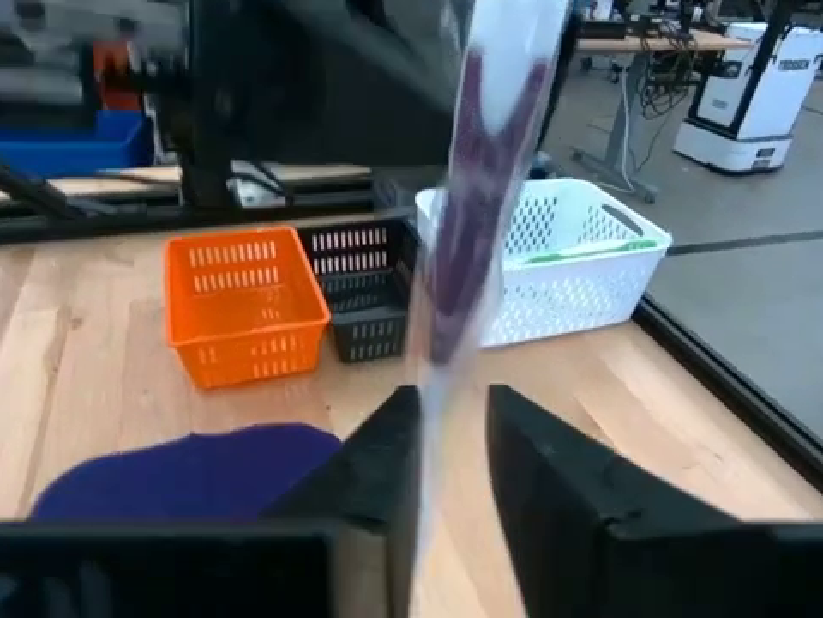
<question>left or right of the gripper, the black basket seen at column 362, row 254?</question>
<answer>left</answer>
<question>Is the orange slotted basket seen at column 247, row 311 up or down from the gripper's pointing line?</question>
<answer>down</answer>
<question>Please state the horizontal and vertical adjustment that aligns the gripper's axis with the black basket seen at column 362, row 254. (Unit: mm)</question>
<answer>left: 45, down: 83</answer>
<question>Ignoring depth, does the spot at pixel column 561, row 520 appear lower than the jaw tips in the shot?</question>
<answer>Yes</answer>
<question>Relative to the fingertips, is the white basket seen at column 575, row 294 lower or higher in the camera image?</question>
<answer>Higher</answer>
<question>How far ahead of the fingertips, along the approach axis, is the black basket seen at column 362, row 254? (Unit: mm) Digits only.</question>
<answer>430</answer>
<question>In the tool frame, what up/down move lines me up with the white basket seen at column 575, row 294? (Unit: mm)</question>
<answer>down: 91</answer>
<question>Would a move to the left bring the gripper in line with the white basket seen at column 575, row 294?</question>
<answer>No</answer>
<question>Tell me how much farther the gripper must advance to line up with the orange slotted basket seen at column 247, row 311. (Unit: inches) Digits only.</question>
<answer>14.4</answer>
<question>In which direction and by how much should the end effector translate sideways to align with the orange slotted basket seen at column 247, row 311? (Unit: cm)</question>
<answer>left: 14.4</answer>
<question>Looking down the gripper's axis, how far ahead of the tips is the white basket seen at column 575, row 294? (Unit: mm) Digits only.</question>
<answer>338</answer>
